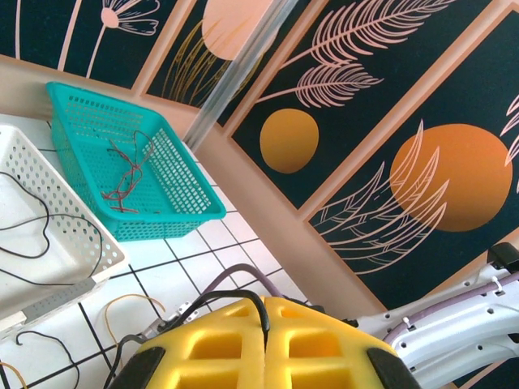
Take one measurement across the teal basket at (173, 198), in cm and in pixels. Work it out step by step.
Physical size: about 35.3 cm
Edges: (74, 87), (175, 236)
Size in the image = sqrt((175 - 74)^2 + (236 - 87)^2) = 180 px
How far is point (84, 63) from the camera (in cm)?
64.9
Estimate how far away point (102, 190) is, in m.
0.621
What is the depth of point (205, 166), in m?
1.030
